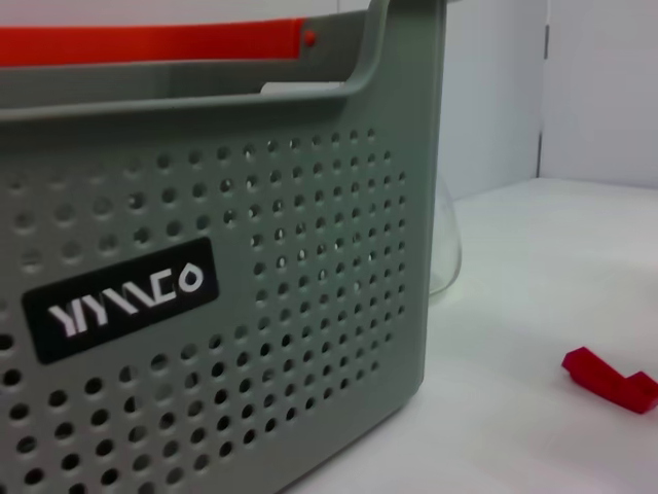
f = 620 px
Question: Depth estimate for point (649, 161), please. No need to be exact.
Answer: about 81 centimeters

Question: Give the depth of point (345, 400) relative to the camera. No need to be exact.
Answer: about 27 centimeters

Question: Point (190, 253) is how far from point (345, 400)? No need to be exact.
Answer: about 11 centimeters

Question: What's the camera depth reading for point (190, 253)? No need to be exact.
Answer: about 20 centimeters

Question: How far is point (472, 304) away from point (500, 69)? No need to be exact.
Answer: about 45 centimeters

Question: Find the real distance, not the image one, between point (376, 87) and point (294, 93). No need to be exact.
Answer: about 5 centimeters

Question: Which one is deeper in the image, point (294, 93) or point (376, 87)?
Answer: point (376, 87)

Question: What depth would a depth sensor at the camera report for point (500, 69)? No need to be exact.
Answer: about 80 centimeters

